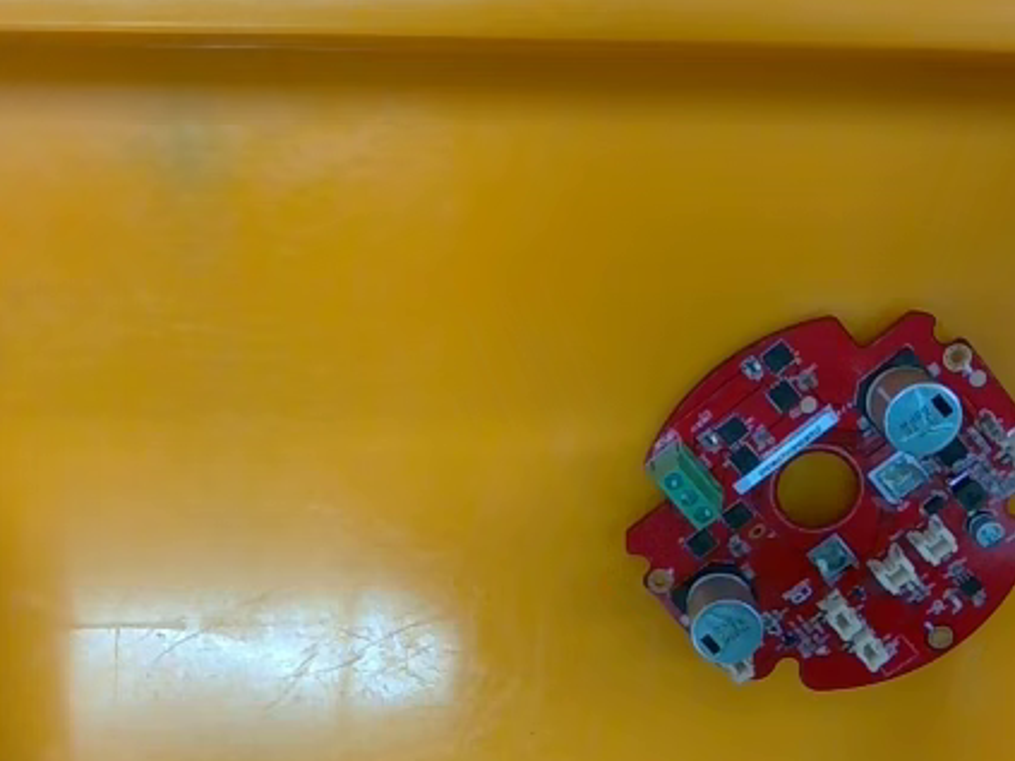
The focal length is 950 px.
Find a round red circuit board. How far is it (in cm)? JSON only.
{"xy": [833, 505], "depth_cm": 22.0}
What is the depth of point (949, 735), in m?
0.258
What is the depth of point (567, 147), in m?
0.190
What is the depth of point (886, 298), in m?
0.207
